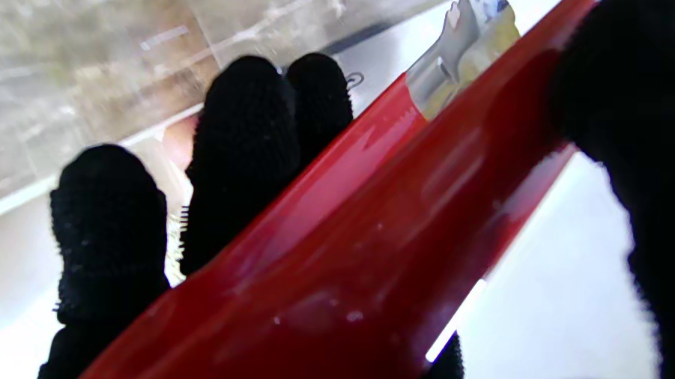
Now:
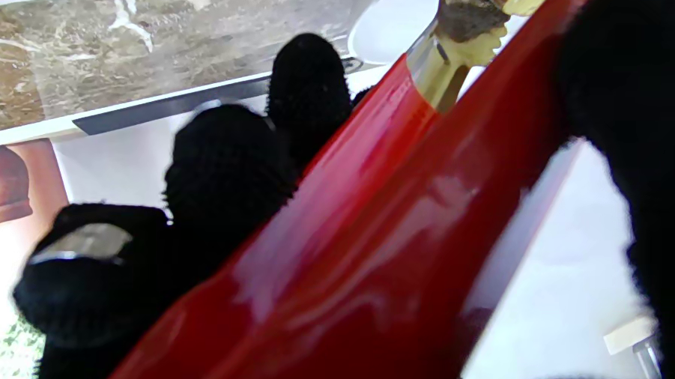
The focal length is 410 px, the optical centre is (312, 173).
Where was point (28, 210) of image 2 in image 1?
hidden
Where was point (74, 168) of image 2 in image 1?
hidden
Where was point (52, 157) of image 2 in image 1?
hidden
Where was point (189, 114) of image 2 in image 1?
hidden
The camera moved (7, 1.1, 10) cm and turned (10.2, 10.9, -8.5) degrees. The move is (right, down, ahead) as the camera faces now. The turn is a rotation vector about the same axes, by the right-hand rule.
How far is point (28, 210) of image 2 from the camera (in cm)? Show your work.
Same point in image 1: hidden, so can't triangulate
Estimated depth ~ 41.3 cm
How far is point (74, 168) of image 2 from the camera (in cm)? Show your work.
Same point in image 1: hidden, so can't triangulate
Estimated depth ~ 42.9 cm
